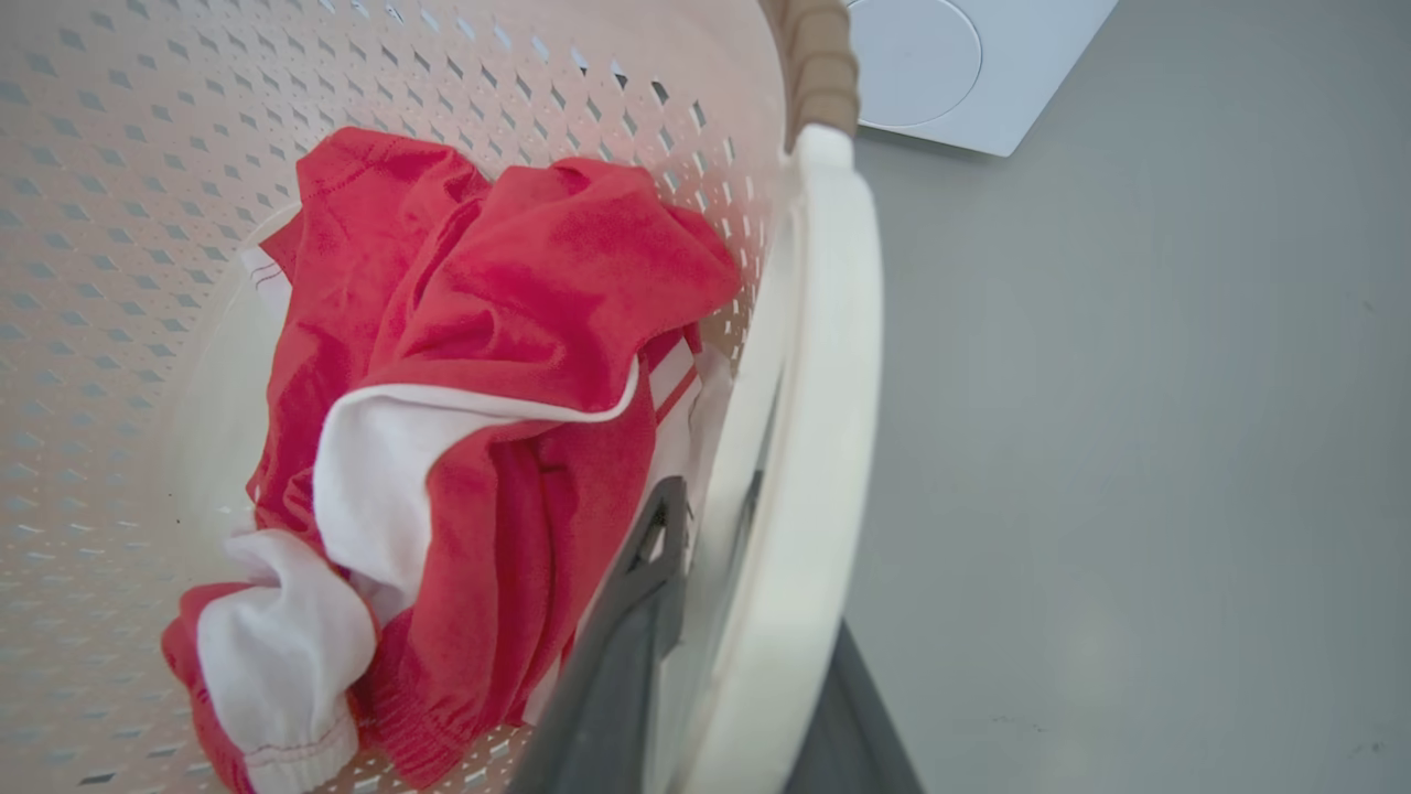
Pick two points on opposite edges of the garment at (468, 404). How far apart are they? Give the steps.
Actual size ≈ 15.5 cm
Edge pixels: (382, 749), (528, 169)
Apparent size = √((528 − 382)² + (749 − 169)²) = 598 px
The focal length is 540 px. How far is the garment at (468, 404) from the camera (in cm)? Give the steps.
Depth = focal length × actual size / apparent size = 540 × 15.5 / 598 = 14.0 cm
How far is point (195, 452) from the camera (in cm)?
22.2
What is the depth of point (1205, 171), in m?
0.214
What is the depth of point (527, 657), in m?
0.132
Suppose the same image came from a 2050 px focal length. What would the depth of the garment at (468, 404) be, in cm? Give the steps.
Depth = focal length × actual size / apparent size = 2050 × 15.5 / 598 = 53.1 cm
